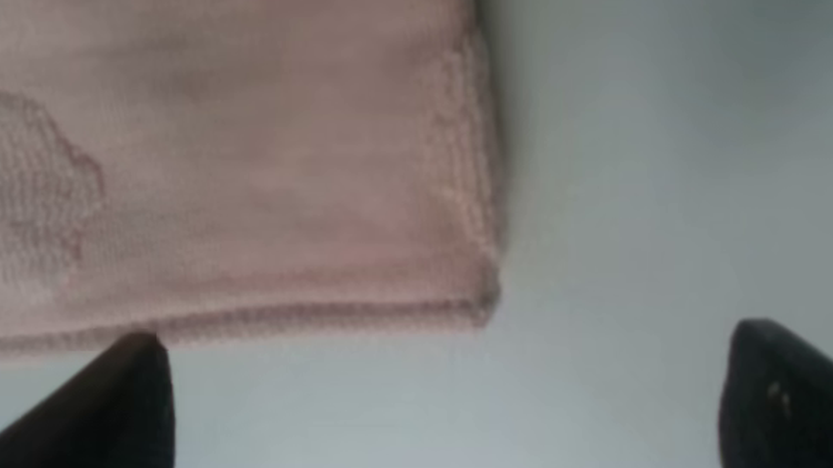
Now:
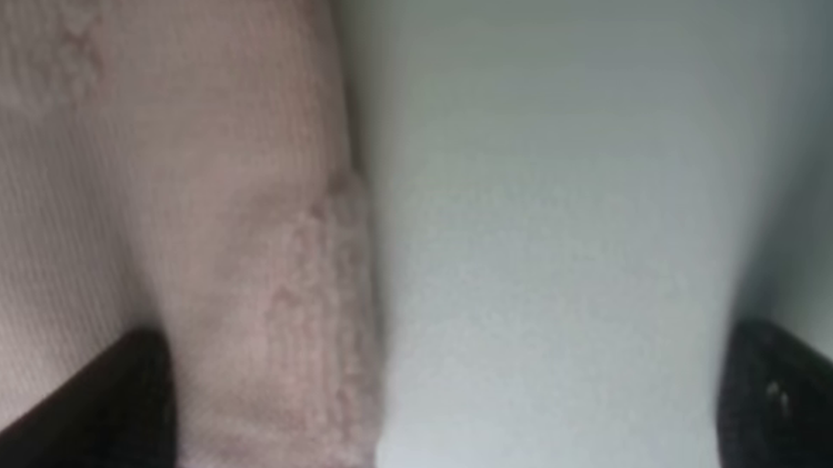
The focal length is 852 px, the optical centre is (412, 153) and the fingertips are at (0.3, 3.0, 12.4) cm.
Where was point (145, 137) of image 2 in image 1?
[323, 3]
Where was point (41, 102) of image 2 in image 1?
out of view
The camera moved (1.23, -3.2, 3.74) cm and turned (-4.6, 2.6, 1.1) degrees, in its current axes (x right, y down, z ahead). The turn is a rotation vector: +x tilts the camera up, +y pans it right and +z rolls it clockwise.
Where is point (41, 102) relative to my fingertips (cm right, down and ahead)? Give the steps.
In image 1: out of view, so can't triangulate
Depth ≈ 10.8 cm
Right of the camera = (x - centre x) * depth / focal length = (41 - 412) * 10.8 / 852 = -4.7 cm
Down from the camera = (y - centre y) * depth / focal length = (102 - 153) * 10.8 / 852 = -0.6 cm
From the fingertips = (right, down, depth) - fingertips = (-4.7, -0.6, 10.8) - (0.3, 3.0, 12.4) = (-5.0, -3.6, -1.6) cm
Between the fingers? no
